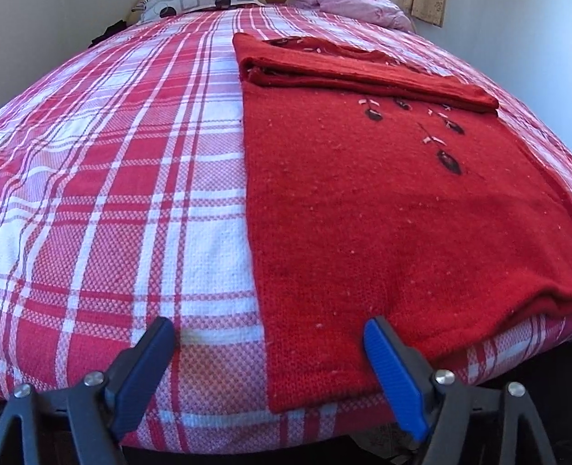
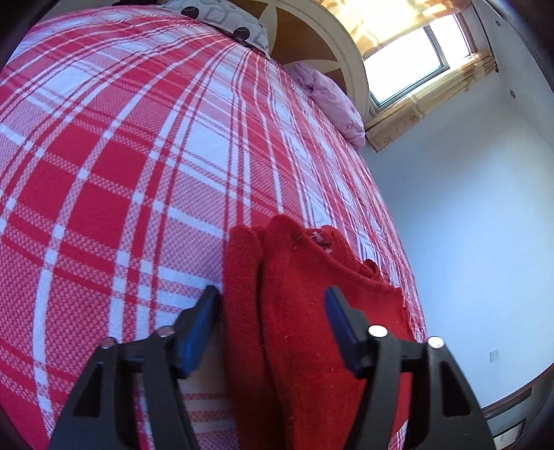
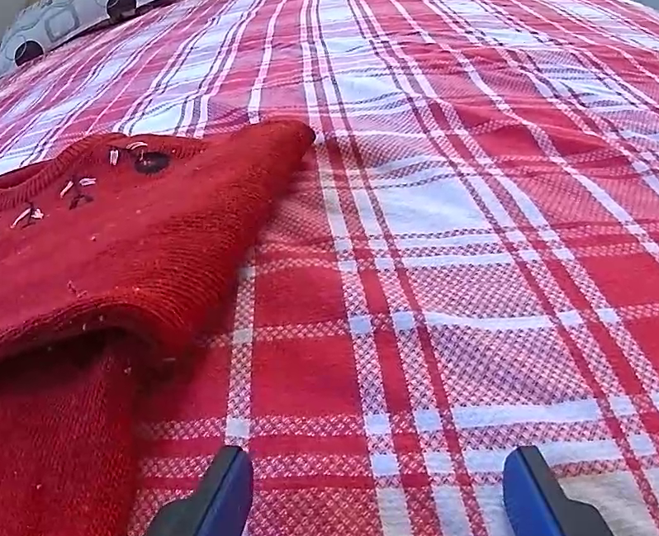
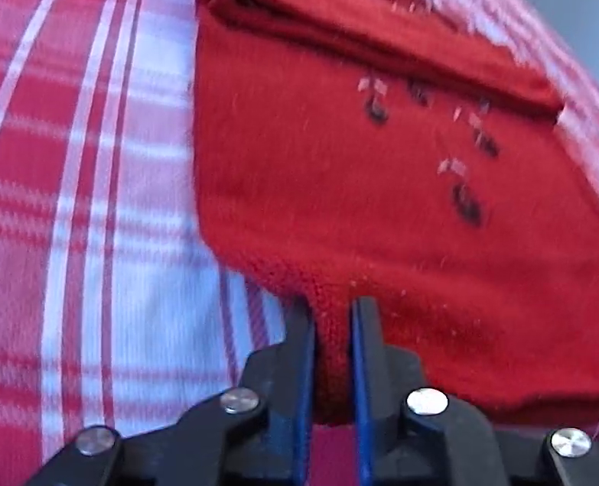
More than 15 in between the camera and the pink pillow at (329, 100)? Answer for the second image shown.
yes
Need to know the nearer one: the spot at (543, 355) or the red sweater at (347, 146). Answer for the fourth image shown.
the spot at (543, 355)
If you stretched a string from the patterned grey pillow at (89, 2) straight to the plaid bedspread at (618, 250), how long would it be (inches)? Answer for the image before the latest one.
54.5 in
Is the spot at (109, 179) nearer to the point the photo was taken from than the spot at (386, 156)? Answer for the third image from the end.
yes
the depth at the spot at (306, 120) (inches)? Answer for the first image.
8.7 in
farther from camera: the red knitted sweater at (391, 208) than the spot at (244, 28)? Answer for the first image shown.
no
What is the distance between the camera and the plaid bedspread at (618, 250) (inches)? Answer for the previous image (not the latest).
7.1 in
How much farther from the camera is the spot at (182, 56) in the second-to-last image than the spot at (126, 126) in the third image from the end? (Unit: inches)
18.5 in
